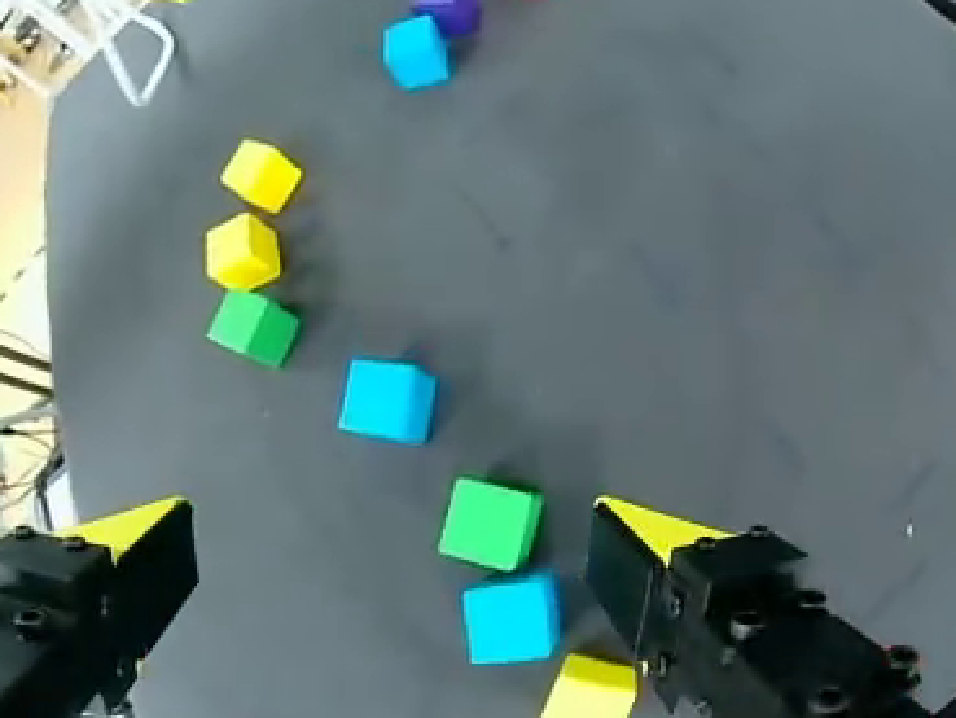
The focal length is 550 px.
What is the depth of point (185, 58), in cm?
44.0
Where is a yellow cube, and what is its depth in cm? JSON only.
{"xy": [586, 711], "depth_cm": 14.8}
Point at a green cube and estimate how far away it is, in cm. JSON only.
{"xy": [488, 530], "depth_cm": 18.7}
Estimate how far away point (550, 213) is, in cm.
25.2
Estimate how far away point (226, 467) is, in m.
0.28
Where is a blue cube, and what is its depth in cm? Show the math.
Pixel: (384, 400)
Edge pixels: (382, 439), (395, 363)
Size in pixels = √((395 − 382)² + (439 − 363)²) = 77 px
Actual size ≈ 3.2 cm
Depth = focal length × actual size ÷ size in pixels = 550 × 3.2 ÷ 77 = 22.9 cm
